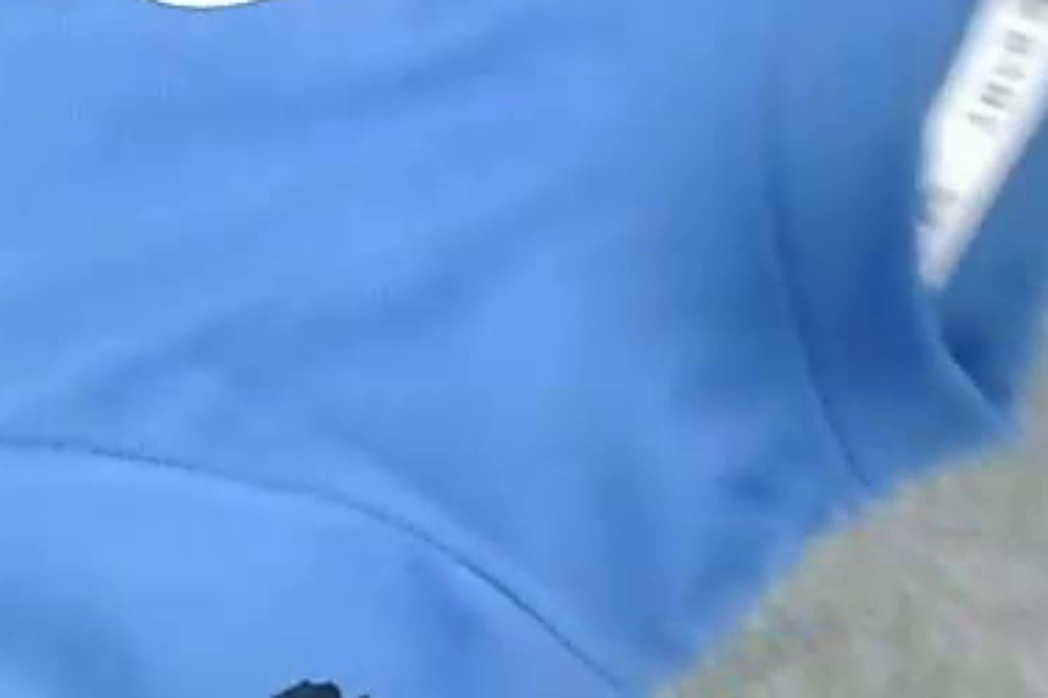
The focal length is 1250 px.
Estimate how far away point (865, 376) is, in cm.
20.3
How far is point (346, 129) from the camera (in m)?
0.190
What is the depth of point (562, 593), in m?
0.221
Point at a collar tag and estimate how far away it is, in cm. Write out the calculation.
Position in the image: (971, 101)
Opposite edges: (930, 116), (1019, 155)
Apparent span = sqrt((1019 - 930)^2 + (155 - 116)^2) = 97 px
Physical span ≈ 1.5 cm
Depth = focal length * physical span / apparent span = 1250 * 1.5 / 97 = 19.3 cm
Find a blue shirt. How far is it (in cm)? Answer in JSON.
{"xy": [321, 273], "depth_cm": 19.9}
